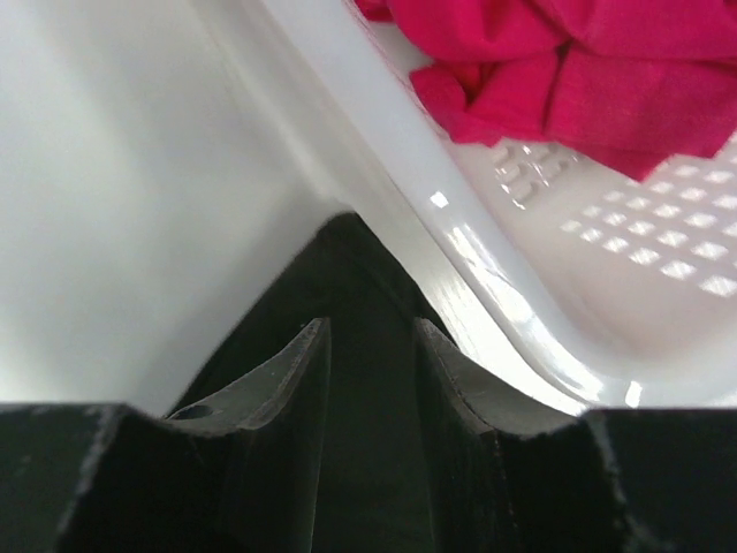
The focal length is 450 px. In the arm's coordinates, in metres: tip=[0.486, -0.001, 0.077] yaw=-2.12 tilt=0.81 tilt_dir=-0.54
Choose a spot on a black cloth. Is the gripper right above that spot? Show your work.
Black cloth: at (343, 279)
Spot straight below the gripper: (373, 309)
Offset right in the image ≈ -0.013 m
Offset up in the image ≈ 0.013 m
Image right, in the arm's axes = (cos(yaw), sin(yaw)) = (cos(-2.12), sin(-2.12)) = (-0.522, -0.853)
Image up, in the arm's axes = (-sin(yaw), cos(yaw)) = (0.853, -0.522)
Move = offset right · image right + offset up · image up = -0.013 · (-0.522, -0.853) + 0.013 · (0.853, -0.522) = (0.018, 0.004) m
Goal = tip + move = (0.486, -0.001) + (0.018, 0.004) = (0.504, 0.003) m
Distance to move = √(0.018² + 0.004²) = 0.018 m
Lined up (within 0.02 m)? 0.018 < 0.02, so yes
